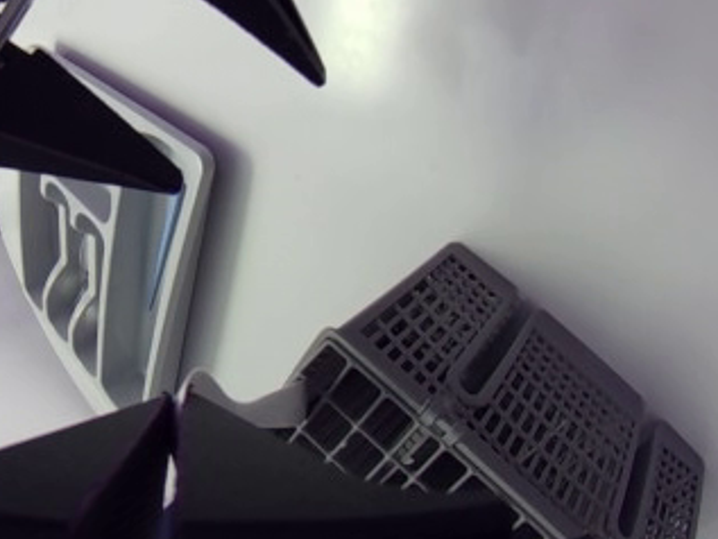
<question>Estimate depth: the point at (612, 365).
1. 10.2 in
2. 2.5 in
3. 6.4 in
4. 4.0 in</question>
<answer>1</answer>
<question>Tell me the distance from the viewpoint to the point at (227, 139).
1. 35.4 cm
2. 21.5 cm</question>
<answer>1</answer>
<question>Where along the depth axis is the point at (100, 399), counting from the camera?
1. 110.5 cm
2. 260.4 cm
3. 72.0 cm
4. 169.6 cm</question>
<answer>3</answer>
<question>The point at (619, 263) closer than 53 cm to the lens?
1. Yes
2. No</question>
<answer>1</answer>
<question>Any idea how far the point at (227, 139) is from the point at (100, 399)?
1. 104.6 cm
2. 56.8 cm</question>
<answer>2</answer>
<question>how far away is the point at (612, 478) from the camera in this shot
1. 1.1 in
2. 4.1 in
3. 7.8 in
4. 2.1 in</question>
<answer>3</answer>
